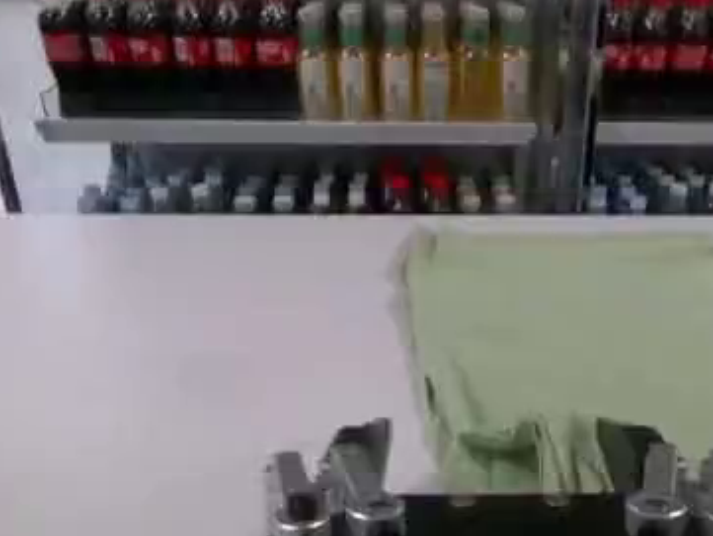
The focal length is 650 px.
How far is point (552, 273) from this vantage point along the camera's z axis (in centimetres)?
41.6

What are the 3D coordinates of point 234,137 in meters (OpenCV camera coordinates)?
(-0.212, -0.234, 1.219)

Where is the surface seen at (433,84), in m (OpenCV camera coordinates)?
(0.144, -0.335, 1.184)

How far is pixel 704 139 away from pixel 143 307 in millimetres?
1120

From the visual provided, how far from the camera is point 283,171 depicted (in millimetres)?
1469

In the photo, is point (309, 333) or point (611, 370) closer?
point (611, 370)

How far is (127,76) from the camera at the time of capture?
1220 millimetres

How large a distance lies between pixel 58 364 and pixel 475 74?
0.99 metres

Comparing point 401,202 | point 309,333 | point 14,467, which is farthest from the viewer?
point 401,202

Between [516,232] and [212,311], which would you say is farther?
[516,232]

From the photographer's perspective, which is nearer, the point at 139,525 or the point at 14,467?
the point at 139,525

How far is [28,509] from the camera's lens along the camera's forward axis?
25.9 centimetres

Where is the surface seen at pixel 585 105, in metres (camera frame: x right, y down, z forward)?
(0.395, -0.280, 1.078)

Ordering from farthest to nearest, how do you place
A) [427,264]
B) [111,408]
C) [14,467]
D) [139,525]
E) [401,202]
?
1. [401,202]
2. [427,264]
3. [111,408]
4. [14,467]
5. [139,525]

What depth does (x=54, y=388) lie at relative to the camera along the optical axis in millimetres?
334

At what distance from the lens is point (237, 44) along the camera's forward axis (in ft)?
3.88

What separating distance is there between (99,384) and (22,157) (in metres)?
1.66

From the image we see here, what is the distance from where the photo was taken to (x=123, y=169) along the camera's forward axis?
144.8cm

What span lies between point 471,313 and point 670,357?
0.11m

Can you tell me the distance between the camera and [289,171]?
1466 millimetres

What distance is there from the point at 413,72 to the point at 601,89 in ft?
1.17

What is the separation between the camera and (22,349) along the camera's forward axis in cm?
36.9

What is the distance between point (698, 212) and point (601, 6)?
48.6 cm
